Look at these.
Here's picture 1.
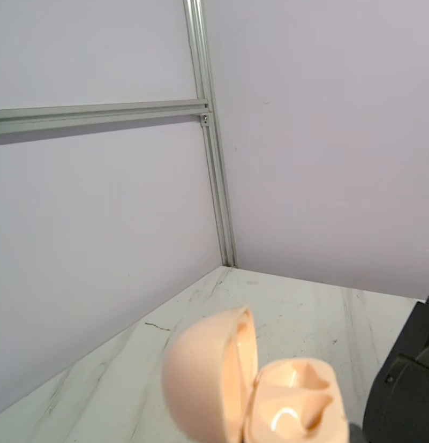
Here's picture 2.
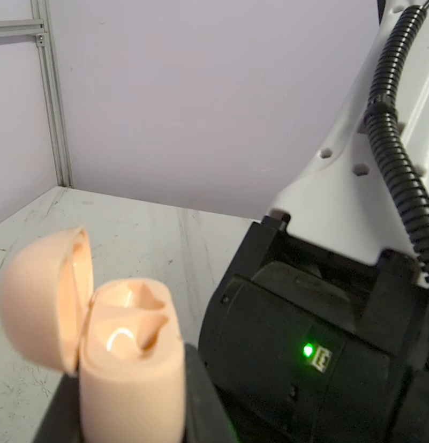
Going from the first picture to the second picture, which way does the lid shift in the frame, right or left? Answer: Left
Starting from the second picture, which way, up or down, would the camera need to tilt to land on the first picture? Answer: Up
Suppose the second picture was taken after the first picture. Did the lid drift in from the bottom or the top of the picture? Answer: The bottom
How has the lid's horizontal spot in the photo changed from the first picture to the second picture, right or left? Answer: Left
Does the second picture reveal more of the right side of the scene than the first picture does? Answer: Yes
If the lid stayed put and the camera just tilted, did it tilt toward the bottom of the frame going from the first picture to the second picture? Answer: Yes
